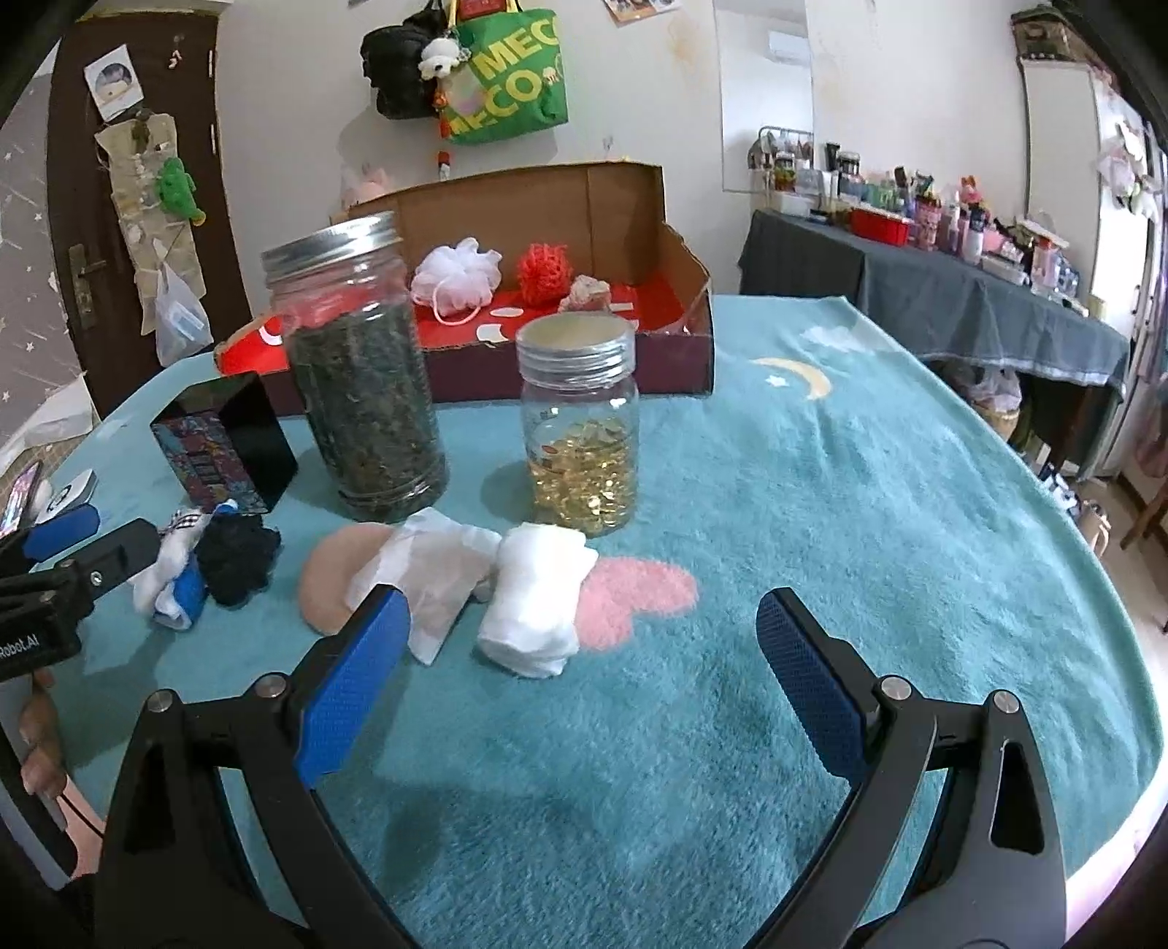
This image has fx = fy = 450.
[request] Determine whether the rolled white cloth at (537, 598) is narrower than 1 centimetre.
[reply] no
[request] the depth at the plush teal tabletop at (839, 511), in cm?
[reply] Roughly 17.3 centimetres from the viewpoint.
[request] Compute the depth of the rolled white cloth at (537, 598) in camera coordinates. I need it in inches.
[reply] Roughly 5.0 inches from the viewpoint.
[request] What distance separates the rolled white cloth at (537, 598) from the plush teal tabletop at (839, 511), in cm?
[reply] About 13.5 centimetres apart.
